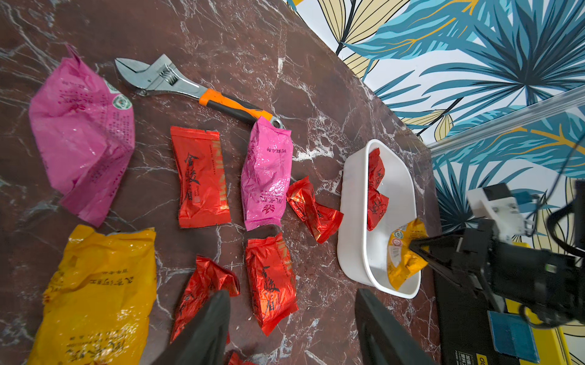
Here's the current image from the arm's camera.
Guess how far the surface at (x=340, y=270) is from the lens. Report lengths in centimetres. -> 33.8
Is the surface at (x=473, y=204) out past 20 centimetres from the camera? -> yep
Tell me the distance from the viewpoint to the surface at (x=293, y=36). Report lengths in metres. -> 0.419
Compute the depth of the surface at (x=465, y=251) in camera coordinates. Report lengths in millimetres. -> 240
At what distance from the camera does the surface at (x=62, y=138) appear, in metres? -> 0.148
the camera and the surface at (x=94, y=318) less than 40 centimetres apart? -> yep
